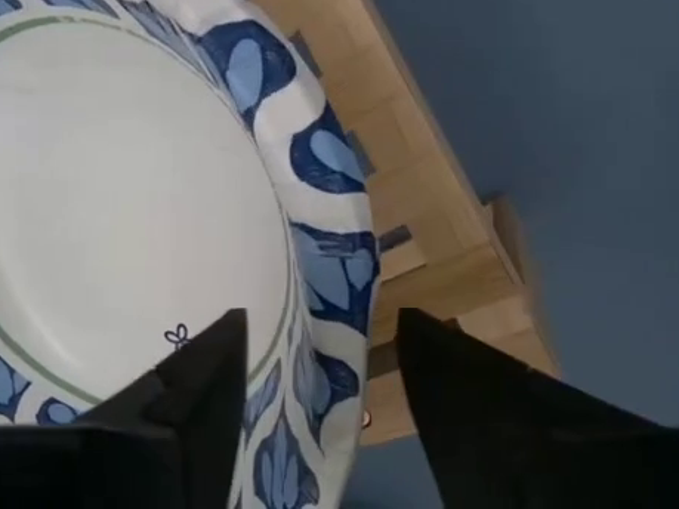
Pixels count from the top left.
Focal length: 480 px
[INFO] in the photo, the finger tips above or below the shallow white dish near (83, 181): below
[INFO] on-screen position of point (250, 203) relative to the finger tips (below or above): above
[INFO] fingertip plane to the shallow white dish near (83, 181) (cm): 6.4
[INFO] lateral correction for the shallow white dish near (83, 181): left
